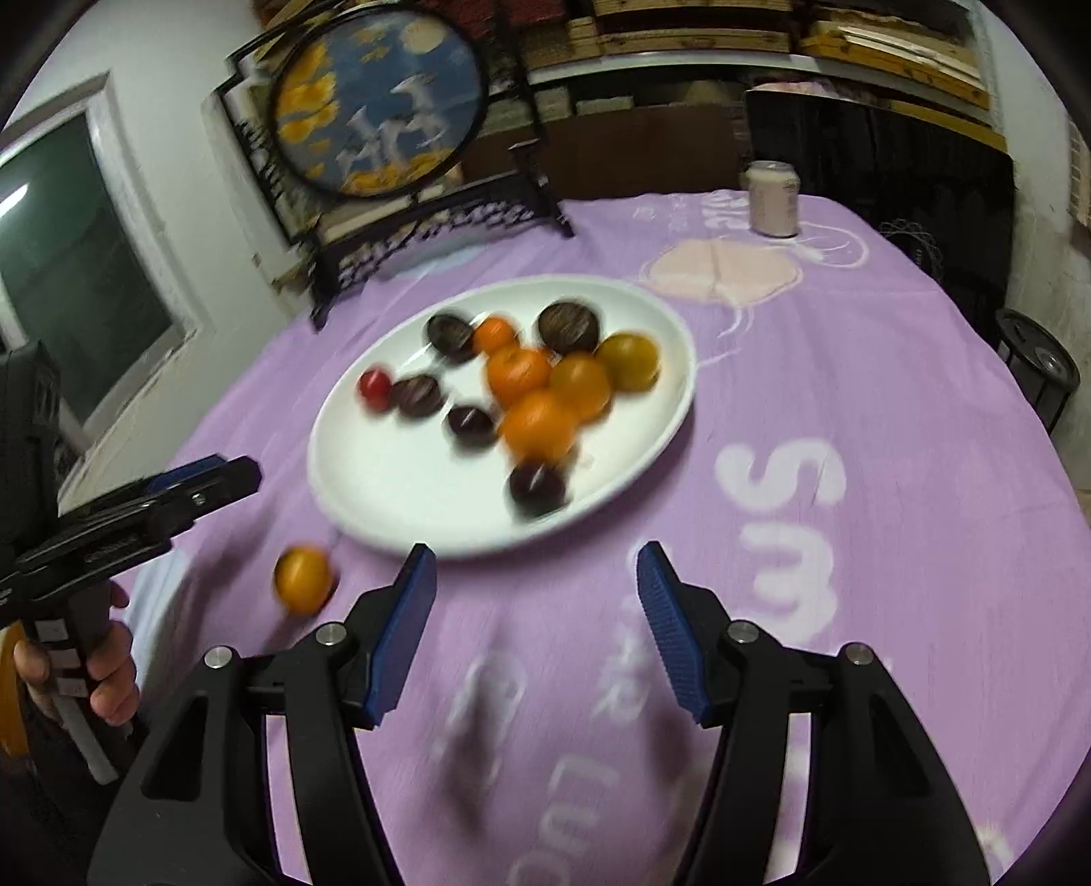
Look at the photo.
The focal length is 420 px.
**Hey, can you tell me if the orange located at column 539, row 426 is narrower than 4.9 centimeters?**
Yes.

**Tell me the move, in the camera's own directions (left/right, up/down, forward/back), that brings the red cherry tomato located at column 373, row 386 to where the white plate located at column 392, row 481 is. In cm, please.**
Right: 2.9 centimeters / down: 6.6 centimeters / back: 3.6 centimeters.

**Left or right: which way does the red cherry tomato located at column 373, row 386 travel to reach the orange located at column 539, row 426 in this shot?**
Right.

